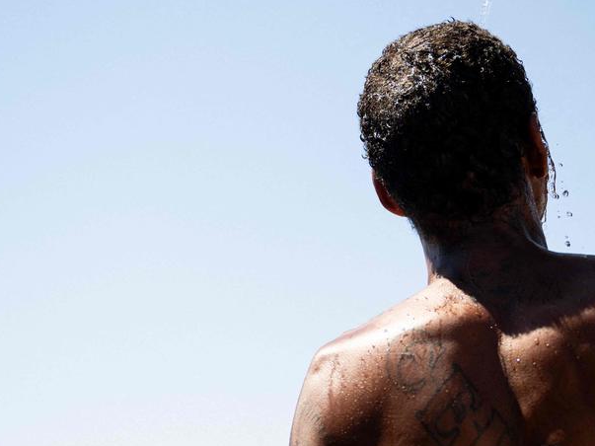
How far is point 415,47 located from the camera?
2375 mm

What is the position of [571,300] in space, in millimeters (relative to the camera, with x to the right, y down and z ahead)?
(510, 144, 2184)

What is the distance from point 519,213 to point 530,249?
0.09 m

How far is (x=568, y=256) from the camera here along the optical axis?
7.55ft

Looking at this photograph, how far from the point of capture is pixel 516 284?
7.35 ft

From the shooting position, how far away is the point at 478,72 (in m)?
2.32

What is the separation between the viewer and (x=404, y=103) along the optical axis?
231cm

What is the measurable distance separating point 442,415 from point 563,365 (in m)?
0.24

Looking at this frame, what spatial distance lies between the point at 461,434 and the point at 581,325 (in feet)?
0.97

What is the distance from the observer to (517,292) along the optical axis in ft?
7.31

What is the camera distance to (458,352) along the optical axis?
2.18 m

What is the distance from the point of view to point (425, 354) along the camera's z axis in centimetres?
218

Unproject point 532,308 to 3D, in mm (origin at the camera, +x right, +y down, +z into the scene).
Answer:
(438, 159, 2195)

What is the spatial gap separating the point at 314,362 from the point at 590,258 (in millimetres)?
571

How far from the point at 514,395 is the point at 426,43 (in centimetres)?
73

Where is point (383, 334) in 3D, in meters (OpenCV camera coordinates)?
(0.16, 0.21, 2.25)

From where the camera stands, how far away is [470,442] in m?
2.11

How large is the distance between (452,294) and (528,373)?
23 cm
